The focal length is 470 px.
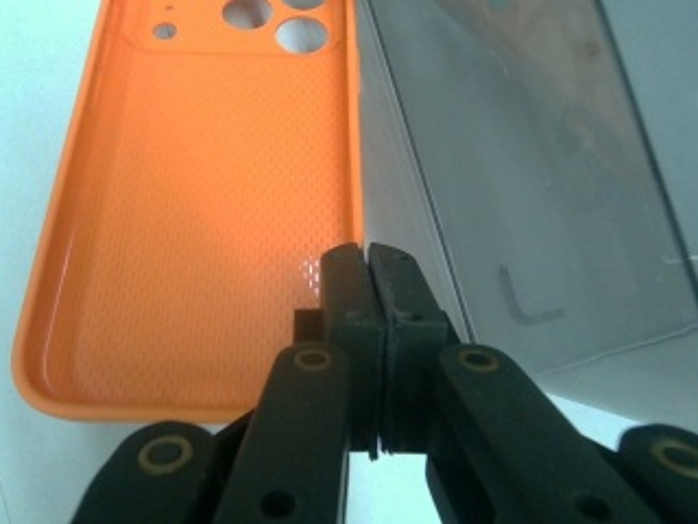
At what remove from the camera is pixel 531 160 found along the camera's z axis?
17.8 cm

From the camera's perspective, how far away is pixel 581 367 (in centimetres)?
17.1

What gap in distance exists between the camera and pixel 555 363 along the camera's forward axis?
17.0 cm

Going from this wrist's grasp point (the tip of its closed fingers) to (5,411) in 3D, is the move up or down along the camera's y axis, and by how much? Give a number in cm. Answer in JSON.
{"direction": "down", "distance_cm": 4.0}

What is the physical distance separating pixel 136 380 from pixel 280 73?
97mm

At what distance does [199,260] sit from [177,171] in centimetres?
2.8

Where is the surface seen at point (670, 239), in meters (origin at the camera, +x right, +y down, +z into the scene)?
(0.120, -0.009, 0.184)

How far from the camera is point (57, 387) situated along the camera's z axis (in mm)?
86

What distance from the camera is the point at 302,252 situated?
0.108 m

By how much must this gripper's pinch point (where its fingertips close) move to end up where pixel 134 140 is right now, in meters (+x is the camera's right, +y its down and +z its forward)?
(-0.057, -0.040, 0.005)

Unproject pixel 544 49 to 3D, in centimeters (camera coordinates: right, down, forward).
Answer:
(7.4, -8.1, 18.5)

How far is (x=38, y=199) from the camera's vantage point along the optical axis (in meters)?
0.152

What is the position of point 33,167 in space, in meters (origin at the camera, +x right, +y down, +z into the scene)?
(-0.107, -0.032, 0.153)

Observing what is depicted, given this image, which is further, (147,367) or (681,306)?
(681,306)

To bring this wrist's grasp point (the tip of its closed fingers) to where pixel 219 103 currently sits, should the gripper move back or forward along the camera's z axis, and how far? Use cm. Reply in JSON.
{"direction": "forward", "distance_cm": 1.9}

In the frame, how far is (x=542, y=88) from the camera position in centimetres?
18.2

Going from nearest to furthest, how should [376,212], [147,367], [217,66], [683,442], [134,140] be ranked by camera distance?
[683,442]
[147,367]
[134,140]
[217,66]
[376,212]

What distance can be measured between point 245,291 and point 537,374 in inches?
4.53

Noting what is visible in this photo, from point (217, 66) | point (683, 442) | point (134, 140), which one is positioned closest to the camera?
point (683, 442)

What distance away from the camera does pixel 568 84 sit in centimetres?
18.5

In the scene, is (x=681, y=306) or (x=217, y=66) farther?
(x=681, y=306)

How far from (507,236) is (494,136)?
37 mm

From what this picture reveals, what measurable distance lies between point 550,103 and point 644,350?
3.79 inches

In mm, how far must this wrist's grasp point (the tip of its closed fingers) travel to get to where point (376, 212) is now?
62

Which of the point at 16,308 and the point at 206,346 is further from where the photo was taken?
the point at 16,308

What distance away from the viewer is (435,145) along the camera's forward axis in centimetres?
17.2

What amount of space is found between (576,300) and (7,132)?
8.14 inches
